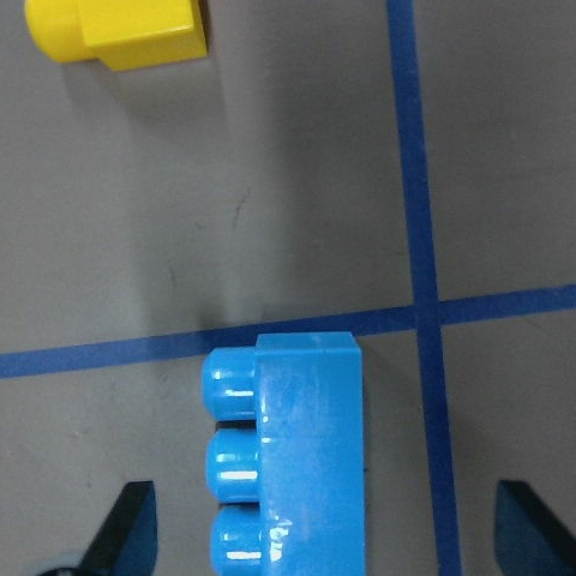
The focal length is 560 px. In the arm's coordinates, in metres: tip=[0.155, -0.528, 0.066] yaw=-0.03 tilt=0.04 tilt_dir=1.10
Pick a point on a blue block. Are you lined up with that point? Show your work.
Blue block: at (287, 473)
Where the gripper would land: (320, 444)
Gap right in the picture ≈ -0.012 m
Gap up in the picture ≈ -0.011 m
Picture right, in the arm's axes = (cos(yaw), sin(yaw)) = (cos(-0.03), sin(-0.03)) = (1.000, -0.030)
Picture up, in the arm's axes = (-sin(yaw), cos(yaw)) = (0.030, 1.000)
Move = gap right × picture right + gap up × picture up = -0.012 × (1.000, -0.030) + (-0.011) × (0.030, 1.000) = (-0.012, -0.011) m
Target = tip + move = (0.155, -0.528) + (-0.012, -0.011) = (0.143, -0.539) m
Length of the move = √((-0.012)² + (-0.011)²) = 0.016 m
Lined up (within 0.02 m)? 0.016 < 0.02, so yes
